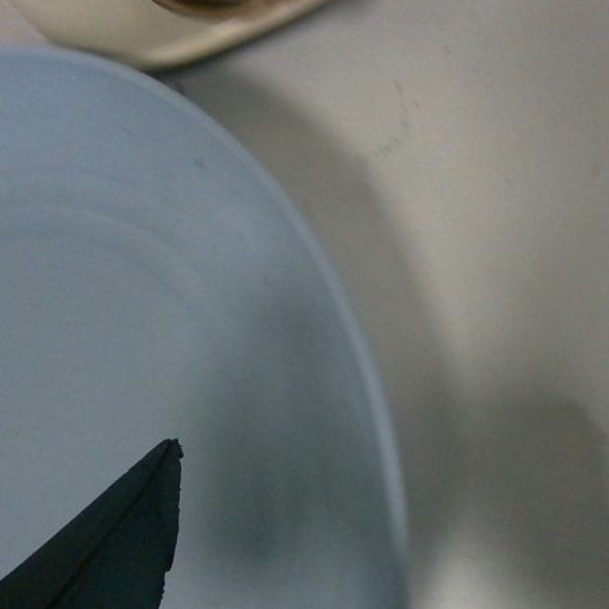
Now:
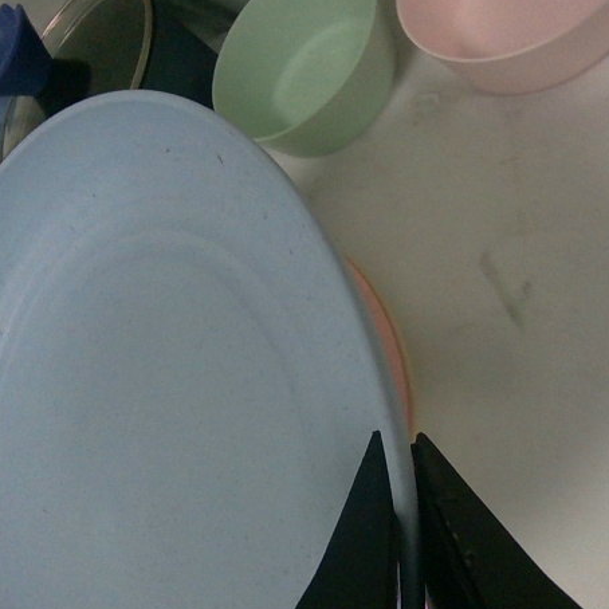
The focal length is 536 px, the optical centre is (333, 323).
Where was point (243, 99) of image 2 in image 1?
out of view
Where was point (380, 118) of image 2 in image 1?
out of view
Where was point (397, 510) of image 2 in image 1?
on the gripper
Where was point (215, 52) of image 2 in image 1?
out of view
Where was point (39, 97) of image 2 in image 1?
out of view
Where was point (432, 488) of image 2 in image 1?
on the gripper
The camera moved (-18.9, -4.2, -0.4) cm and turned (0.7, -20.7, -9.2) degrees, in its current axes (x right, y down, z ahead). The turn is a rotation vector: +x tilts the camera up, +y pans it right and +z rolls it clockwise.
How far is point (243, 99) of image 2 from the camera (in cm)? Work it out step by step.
Same point in image 1: out of view, so can't triangulate
Estimated depth ≈ 33.1 cm
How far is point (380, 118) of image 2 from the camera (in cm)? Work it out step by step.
Same point in image 1: out of view, so can't triangulate
Estimated depth ≈ 30.8 cm
